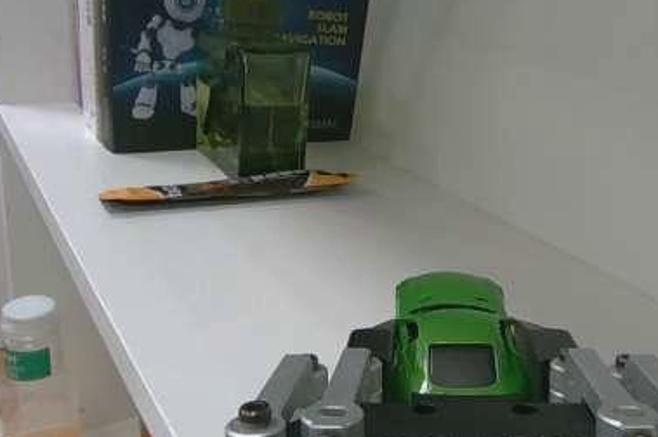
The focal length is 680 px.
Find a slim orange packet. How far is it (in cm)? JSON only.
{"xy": [226, 189], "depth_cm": 40.6}
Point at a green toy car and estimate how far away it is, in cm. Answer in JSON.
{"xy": [464, 337], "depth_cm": 18.8}
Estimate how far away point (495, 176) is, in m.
0.44
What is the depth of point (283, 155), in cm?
44.6
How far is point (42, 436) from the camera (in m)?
0.55
